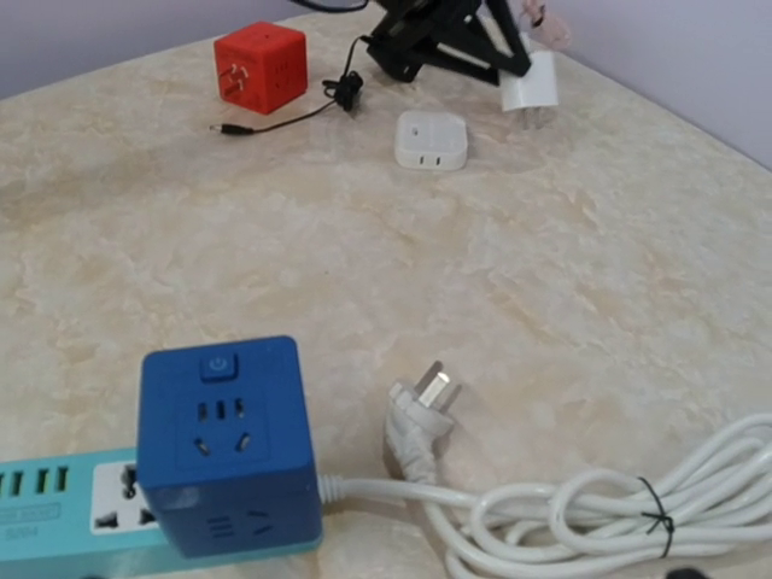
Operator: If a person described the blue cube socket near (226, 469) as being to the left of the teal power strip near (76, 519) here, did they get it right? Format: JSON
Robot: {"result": "no"}
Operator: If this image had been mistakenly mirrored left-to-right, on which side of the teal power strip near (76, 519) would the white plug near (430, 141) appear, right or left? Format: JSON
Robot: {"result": "left"}
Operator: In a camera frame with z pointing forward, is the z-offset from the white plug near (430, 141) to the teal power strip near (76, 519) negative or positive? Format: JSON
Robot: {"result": "negative"}
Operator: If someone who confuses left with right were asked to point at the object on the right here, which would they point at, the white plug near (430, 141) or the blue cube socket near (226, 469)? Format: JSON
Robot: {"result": "the blue cube socket"}
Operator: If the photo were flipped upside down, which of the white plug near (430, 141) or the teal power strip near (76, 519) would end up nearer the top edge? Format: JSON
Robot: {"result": "the teal power strip"}
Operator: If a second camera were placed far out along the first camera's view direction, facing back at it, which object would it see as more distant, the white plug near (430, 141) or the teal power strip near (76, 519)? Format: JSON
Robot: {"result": "the teal power strip"}
